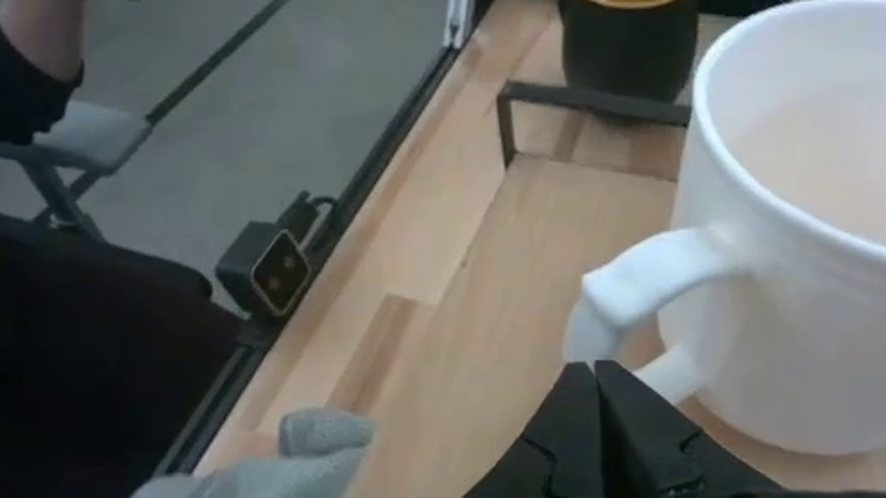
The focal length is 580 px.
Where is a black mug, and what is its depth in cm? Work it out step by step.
Location: (629, 11)
Opposite edges: (564, 30), (697, 30)
Apparent size = 697 − 564 = 133 px
Real size ≈ 9.7 cm
Distance = focal length × real size ÷ apparent size = 580 × 9.7 ÷ 133 = 42.3 cm
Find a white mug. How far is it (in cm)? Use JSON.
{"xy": [836, 326], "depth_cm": 11.2}
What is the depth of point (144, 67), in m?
2.130
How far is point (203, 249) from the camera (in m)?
1.550
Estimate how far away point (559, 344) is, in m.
0.183
